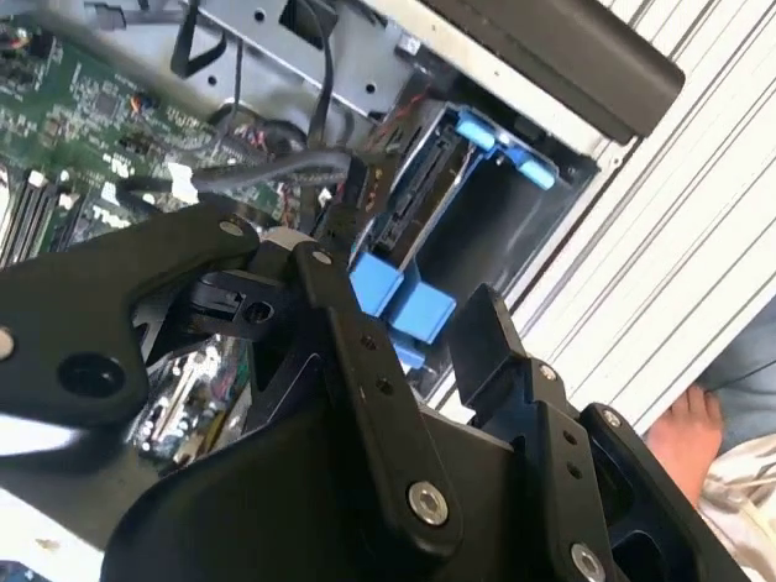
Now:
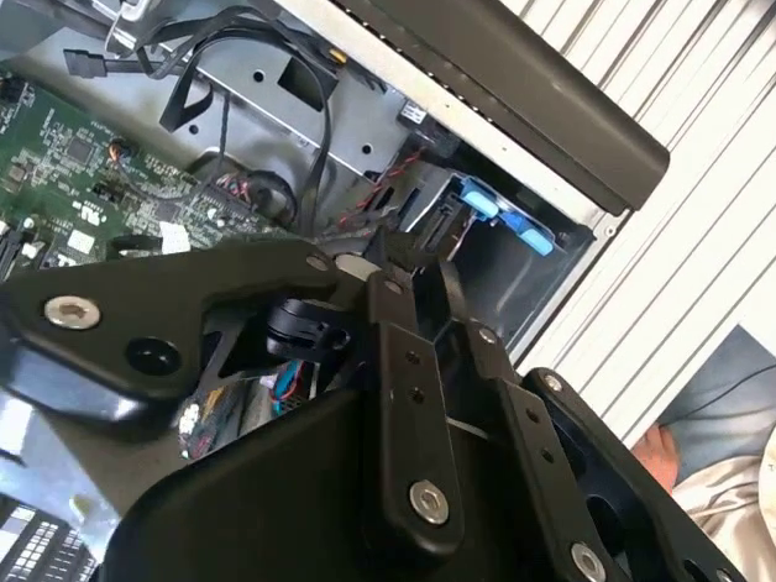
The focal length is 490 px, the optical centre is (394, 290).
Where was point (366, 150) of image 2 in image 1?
[370, 89]
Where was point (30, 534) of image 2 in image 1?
hidden
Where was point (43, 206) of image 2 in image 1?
[77, 160]
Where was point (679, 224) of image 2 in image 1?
[722, 171]
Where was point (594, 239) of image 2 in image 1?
[599, 170]
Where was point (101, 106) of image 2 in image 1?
[124, 60]
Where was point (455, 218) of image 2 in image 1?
[452, 152]
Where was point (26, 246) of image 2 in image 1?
[63, 197]
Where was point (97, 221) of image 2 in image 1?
[126, 174]
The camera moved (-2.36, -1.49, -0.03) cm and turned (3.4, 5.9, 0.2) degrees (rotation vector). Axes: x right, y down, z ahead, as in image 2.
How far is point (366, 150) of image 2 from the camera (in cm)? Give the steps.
Same point in image 1: (370, 89)
Lens distortion: small
With the camera's turn undone = (370, 89) rotated by (-3.4, -5.9, -0.2) degrees = (319, 121)
Parallax in x = 319 - 366 = -47 px
Pixels from centre = 319 - 394 = -75 px
Depth = (focal length × move right - pixels from centre × move ahead) / parallax = (490 × (-2.36) - (-75) × (-0.03)) / (-47) = (-1156.4 - 2.25) / (-47) = -1158.65 / (-47) = 24.7 cm
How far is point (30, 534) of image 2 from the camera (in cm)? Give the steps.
Same point in image 1: hidden, so can't triangulate
Depth ≈ 35.2 cm
